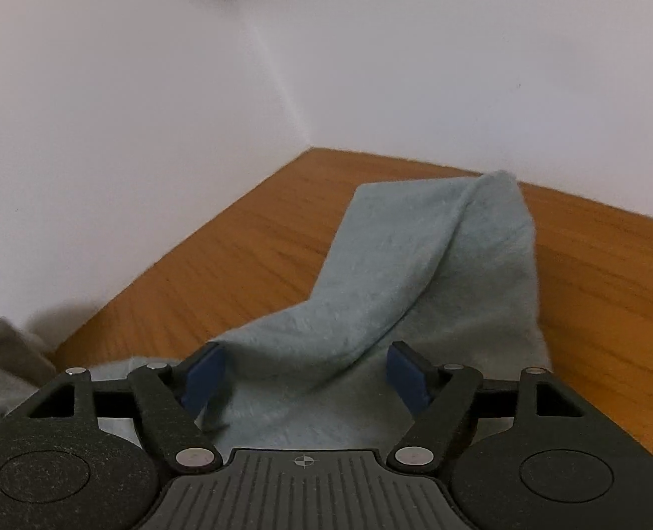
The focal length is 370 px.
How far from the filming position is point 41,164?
10.35 inches

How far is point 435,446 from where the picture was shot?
60 millimetres

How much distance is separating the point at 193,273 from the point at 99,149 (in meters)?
0.152

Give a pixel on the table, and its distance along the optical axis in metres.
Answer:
(217, 275), 0.302 metres

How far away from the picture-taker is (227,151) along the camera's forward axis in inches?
14.45

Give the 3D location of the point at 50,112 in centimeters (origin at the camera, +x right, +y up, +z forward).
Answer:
(-25.1, 14.1, 25.1)

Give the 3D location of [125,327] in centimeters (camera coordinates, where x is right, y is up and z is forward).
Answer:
(-18.1, -5.7, 30.0)

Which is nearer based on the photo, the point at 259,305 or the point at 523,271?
the point at 523,271

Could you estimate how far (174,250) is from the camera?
37.0cm

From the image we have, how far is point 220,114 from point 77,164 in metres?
0.152

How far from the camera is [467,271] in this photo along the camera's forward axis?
18.2 centimetres

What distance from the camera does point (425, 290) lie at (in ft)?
0.606

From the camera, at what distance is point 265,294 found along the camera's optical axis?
260mm

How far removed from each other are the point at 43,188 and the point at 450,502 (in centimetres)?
37.9

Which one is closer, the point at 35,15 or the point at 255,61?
the point at 35,15

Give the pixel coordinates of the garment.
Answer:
(402, 266)

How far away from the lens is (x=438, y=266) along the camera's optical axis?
0.624 feet

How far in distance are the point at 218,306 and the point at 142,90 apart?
0.709ft
